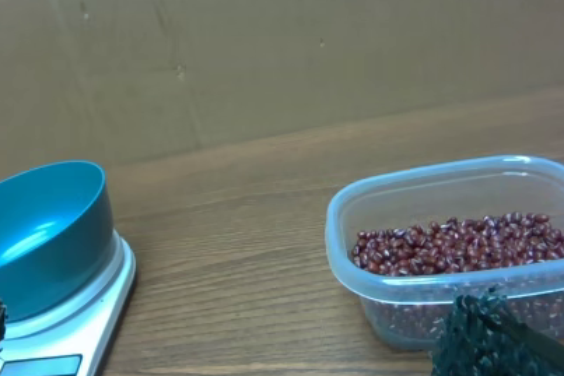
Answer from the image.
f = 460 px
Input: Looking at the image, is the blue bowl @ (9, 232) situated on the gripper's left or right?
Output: left
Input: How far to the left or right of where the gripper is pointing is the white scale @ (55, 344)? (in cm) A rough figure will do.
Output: 13 centimeters left
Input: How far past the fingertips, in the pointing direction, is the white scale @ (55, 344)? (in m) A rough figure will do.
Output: roughly 0.18 meters
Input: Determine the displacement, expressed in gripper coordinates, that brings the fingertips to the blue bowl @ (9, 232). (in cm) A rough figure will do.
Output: 22 centimeters left, 19 centimeters down, 30 centimeters forward
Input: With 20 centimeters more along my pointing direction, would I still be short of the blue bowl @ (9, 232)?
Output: yep
